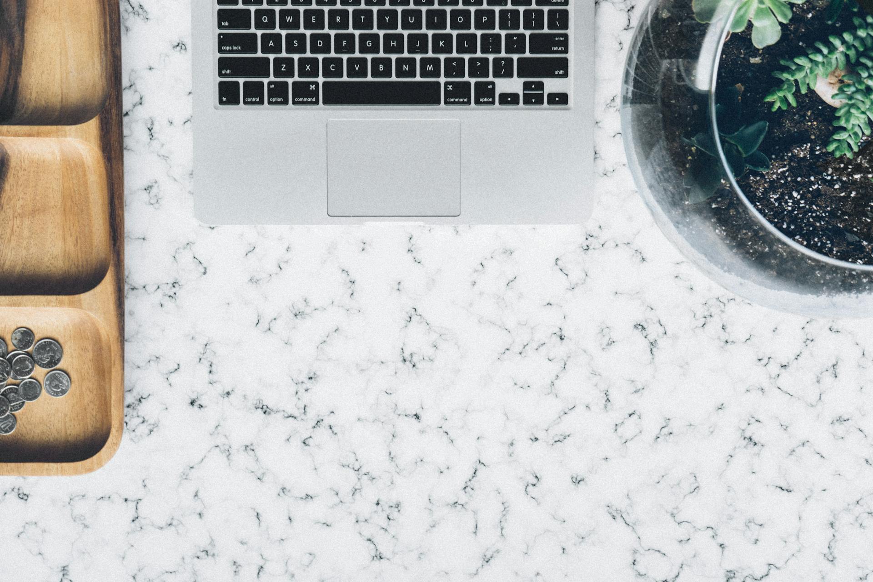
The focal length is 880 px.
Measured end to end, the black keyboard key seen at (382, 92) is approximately 9 cm.
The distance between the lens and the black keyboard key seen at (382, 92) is 69 cm.
